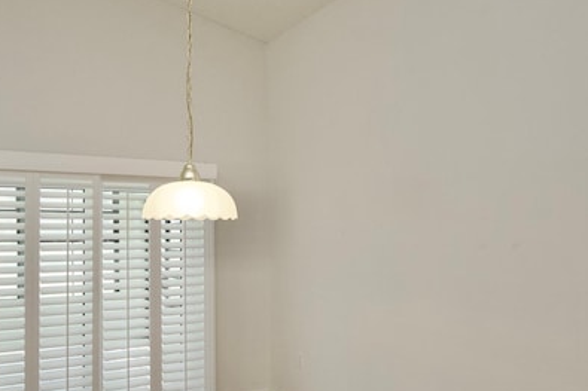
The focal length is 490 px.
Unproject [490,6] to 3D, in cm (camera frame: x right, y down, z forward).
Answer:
(96, -94, 268)

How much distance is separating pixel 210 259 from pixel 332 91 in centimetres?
158

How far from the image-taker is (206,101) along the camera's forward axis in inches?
159

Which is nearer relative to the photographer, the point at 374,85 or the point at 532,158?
the point at 532,158

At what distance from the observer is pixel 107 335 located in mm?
3313

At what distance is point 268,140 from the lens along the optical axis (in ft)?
14.2

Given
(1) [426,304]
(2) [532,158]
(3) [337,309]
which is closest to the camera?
(2) [532,158]

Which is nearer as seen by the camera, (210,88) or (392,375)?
(392,375)

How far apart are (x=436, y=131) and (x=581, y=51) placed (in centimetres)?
78

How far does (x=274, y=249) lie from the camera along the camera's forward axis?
4201 mm

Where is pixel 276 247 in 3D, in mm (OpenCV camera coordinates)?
(-165, 452, 4184)

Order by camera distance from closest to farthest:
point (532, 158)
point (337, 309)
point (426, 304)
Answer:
point (532, 158), point (426, 304), point (337, 309)

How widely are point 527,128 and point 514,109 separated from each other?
0.12m

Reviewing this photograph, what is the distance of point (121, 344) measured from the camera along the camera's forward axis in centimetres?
336

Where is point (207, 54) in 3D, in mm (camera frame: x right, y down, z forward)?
(-729, -1166, 4076)

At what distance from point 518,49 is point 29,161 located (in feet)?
9.57

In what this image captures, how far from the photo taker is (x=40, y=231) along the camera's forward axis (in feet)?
10.2

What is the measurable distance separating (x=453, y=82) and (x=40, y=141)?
8.77ft

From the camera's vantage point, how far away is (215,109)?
161 inches

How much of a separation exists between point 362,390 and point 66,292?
211cm

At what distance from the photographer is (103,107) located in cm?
355

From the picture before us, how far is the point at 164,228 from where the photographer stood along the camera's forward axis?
3.62m
